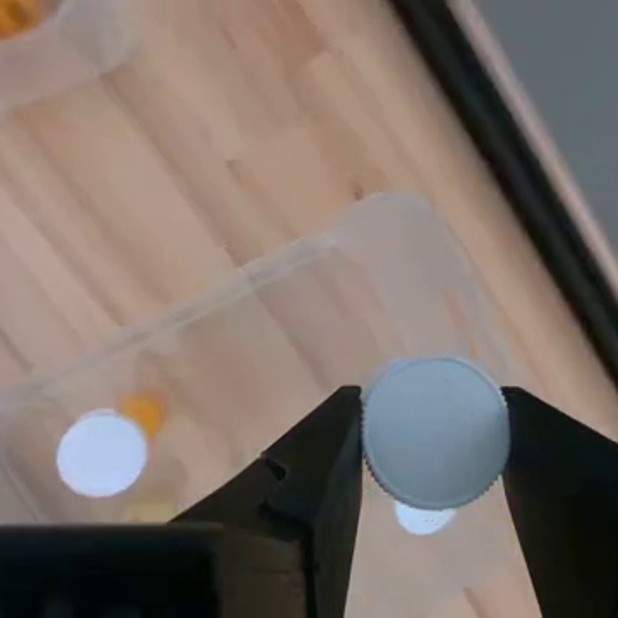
1. narrower than 6 centimetres, the white cap?
yes
2. From the camera, how far is the white cap? Answer in a sentence.
The camera's distance to the white cap comes out to 9.7 centimetres.
